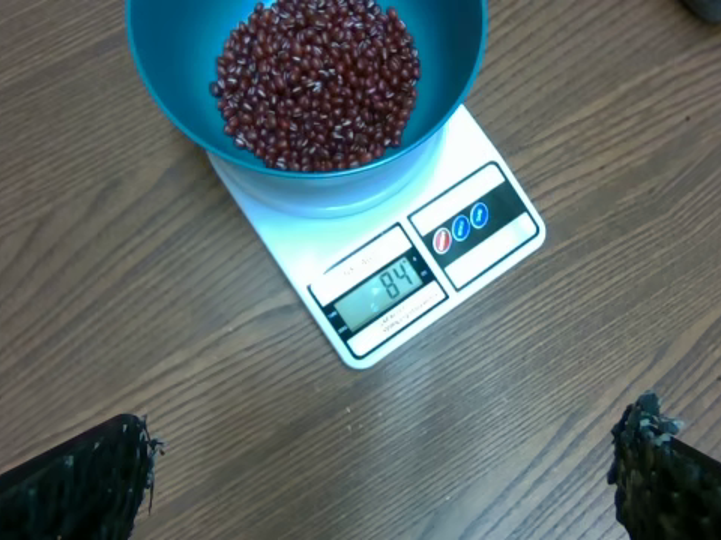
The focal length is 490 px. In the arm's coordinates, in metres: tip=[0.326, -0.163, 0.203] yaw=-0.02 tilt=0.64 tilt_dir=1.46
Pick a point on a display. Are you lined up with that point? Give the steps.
Display: pixel (382, 287)
Where the gripper would land if it went straight down: (362, 387)
Error right in the picture ≈ 0.011 m
Error up in the picture ≈ 0.059 m
Picture right, in the arm's axes = (cos(yaw), sin(yaw)) = (cos(-0.02), sin(-0.02)) = (1.000, -0.020)
Picture up, in the arm's axes = (-sin(yaw), cos(yaw)) = (0.020, 1.000)
Move = error right · picture right + error up · picture up = 0.011 · (1.000, -0.020) + 0.059 · (0.020, 1.000) = (0.012, 0.059) m
Goal = tip + move = (0.326, -0.163) + (0.012, 0.059) = (0.338, -0.104) m
Distance to move = √(0.012² + 0.059²) = 0.060 m
Lined up (within 0.02 m)? 0.060 ≥ 0.02, so no
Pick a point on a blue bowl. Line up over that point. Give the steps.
Blue bowl: pixel (454, 62)
Where the gripper would land if it went straight down: (362, 387)
Error right in the picture ≈ 0.043 m
Error up in the picture ≈ 0.170 m
Picture right, in the arm's axes = (cos(yaw), sin(yaw)) = (cos(-0.02), sin(-0.02)) = (1.000, -0.020)
Picture up, in the arm's axes = (-sin(yaw), cos(yaw)) = (0.020, 1.000)
Move = error right · picture right + error up · picture up = 0.043 · (1.000, -0.020) + 0.170 · (0.020, 1.000) = (0.046, 0.169) m
Goal = tip + move = (0.326, -0.163) + (0.046, 0.169) = (0.372, 0.006) m
Distance to move = √(0.046² + 0.169²) = 0.175 m
Already lined up (within 0.02 m)? 0.175 ≥ 0.02, so no
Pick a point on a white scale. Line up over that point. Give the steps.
White scale: pixel (488, 156)
Where the gripper would land if it went straight down: (362, 387)
Error right in the picture ≈ 0.076 m
Error up in the picture ≈ 0.143 m
Picture right, in the arm's axes = (cos(yaw), sin(yaw)) = (cos(-0.02), sin(-0.02)) = (1.000, -0.020)
Picture up, in the arm's axes = (-sin(yaw), cos(yaw)) = (0.020, 1.000)
Move = error right · picture right + error up · picture up = 0.076 · (1.000, -0.020) + 0.143 · (0.020, 1.000) = (0.079, 0.141) m
Goal = tip + move = (0.326, -0.163) + (0.079, 0.141) = (0.405, -0.022) m
Distance to move = √(0.079² + 0.141²) = 0.162 m
Already lined up (within 0.02 m)? 0.162 ≥ 0.02, so no
